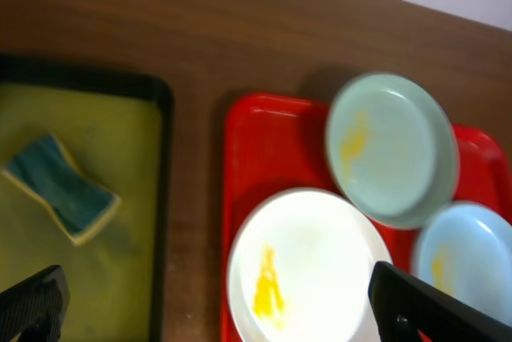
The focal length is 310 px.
**Which edge of the sponge, right or left as the camera sees it, should a person grab to hold it at the end farthest from the gripper? Return JSON.**
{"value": "left"}

**After mirroring the image top-to-bottom, is the sponge on the right or left side? Return JSON.**
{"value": "left"}

